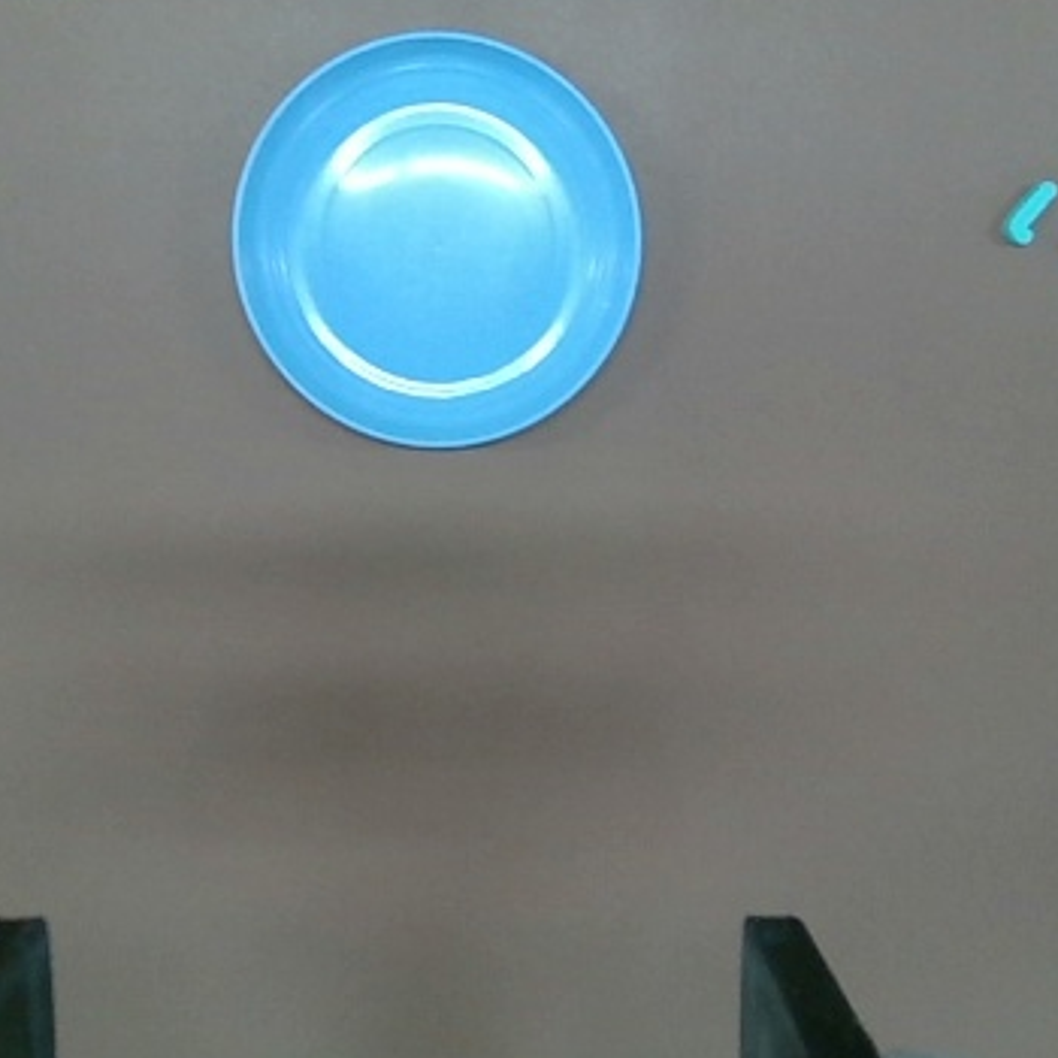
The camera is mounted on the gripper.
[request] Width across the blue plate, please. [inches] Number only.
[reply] 7.7
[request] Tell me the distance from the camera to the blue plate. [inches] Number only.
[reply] 22.8
